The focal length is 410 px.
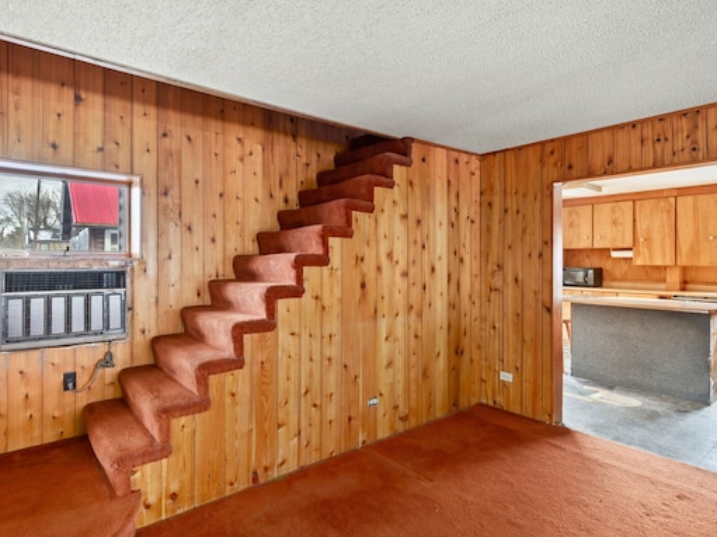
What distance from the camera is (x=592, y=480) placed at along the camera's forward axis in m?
2.73

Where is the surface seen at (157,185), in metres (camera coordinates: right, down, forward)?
(-1.40, -0.57, 2.73)

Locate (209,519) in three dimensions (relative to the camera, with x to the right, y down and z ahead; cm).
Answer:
(-82, 138, 217)

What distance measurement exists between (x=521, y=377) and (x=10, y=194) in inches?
161

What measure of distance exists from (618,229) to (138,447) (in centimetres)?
745

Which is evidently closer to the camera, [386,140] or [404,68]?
[404,68]

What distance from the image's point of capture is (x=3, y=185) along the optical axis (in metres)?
2.21

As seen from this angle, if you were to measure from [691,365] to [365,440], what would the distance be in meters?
3.48

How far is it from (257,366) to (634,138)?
314 cm

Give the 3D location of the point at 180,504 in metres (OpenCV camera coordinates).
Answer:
(-1.00, 1.32, 2.19)

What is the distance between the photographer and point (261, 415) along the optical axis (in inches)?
101

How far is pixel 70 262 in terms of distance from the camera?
242 centimetres

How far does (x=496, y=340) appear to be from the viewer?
398 centimetres

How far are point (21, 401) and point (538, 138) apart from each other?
4.14 meters

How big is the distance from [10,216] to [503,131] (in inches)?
134

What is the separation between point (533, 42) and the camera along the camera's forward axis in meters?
1.90

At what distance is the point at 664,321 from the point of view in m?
4.53

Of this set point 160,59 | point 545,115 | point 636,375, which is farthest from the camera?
point 636,375

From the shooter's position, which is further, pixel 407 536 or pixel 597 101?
pixel 597 101

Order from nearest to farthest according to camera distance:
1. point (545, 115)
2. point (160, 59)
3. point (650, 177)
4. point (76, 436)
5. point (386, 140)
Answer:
point (160, 59) → point (76, 436) → point (545, 115) → point (386, 140) → point (650, 177)

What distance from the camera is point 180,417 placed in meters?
2.12

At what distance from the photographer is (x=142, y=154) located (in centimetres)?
268

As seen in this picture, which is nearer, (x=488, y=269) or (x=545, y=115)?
(x=545, y=115)
